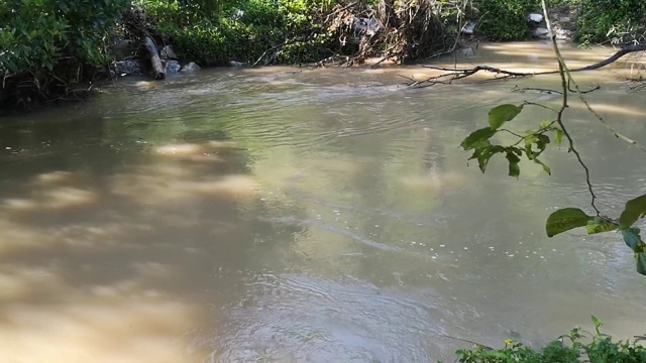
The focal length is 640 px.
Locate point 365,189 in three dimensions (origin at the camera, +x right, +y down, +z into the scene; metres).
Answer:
(0.35, 0.06, 5.14)

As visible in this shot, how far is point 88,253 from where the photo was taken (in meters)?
4.11

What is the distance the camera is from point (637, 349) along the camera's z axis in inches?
90.9

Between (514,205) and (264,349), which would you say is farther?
(514,205)

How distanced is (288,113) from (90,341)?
517cm

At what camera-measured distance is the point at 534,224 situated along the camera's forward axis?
4.34 meters

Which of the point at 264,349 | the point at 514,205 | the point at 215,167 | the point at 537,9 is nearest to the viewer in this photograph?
the point at 264,349

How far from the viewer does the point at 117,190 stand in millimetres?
5312

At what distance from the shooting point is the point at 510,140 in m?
6.36

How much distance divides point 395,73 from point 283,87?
2.09m

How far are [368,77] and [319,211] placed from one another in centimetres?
610

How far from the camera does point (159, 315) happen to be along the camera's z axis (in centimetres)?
337

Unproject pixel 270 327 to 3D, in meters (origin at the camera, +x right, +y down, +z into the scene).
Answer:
(-0.27, 0.74, 3.24)

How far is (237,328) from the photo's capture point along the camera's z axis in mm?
3244

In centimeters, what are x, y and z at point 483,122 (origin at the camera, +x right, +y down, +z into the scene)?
(181, -66, 717)

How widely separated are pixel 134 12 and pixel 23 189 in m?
6.12

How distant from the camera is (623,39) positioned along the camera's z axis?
8359 mm

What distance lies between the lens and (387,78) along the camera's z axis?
10273 millimetres

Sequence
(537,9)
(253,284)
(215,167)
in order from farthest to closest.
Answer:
1. (537,9)
2. (215,167)
3. (253,284)

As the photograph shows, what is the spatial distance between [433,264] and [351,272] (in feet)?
1.64

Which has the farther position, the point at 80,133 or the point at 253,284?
the point at 80,133

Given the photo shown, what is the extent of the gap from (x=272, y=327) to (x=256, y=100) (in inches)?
235

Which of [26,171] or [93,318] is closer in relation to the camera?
[93,318]
